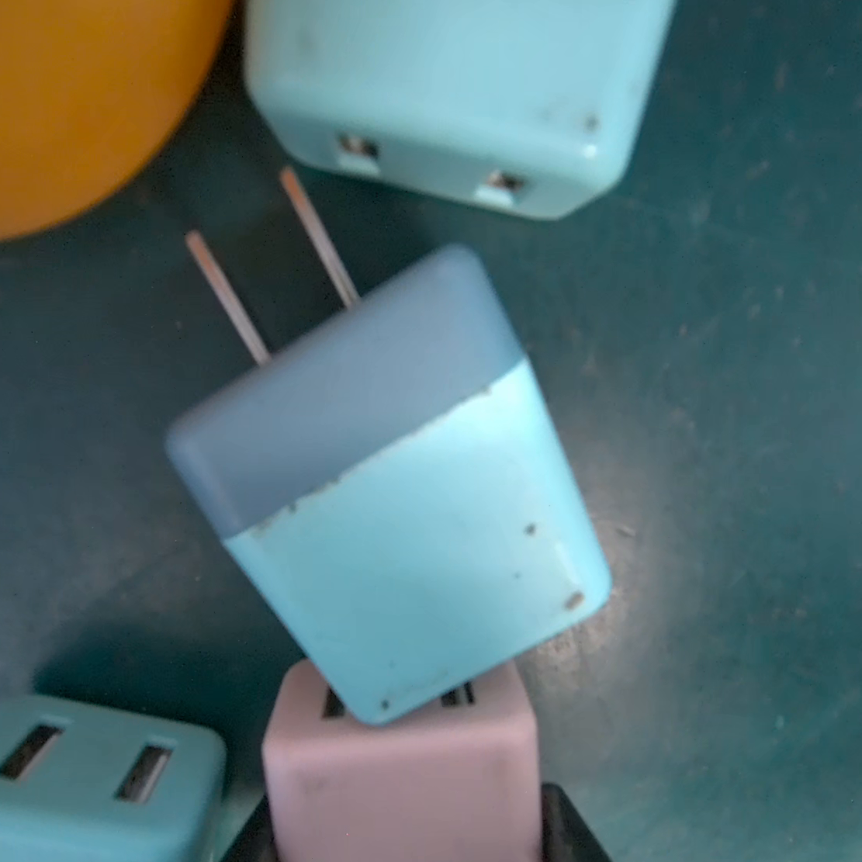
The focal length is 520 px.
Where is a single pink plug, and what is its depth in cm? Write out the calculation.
Location: (396, 797)
Endpoints: (268, 792), (541, 792)
Size in pixels = 541 - 268 = 273 px
True size ~ 3.7 cm
Depth = focal length * true size / size in pixels = 520 * 3.7 / 273 = 7.0 cm
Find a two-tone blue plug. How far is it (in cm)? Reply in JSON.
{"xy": [404, 517], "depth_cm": 6.0}
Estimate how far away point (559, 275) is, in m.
0.077
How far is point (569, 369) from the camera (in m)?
0.081
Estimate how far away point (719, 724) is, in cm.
10.3
